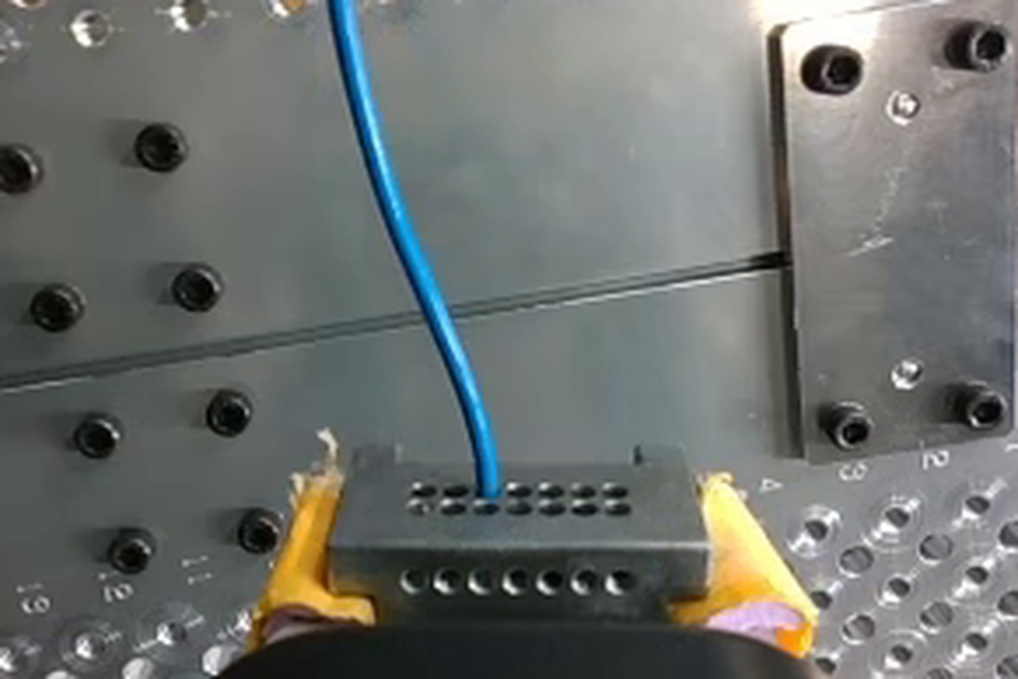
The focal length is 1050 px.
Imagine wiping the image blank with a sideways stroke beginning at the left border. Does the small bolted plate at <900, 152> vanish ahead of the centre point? No
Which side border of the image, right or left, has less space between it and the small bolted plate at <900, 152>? Right
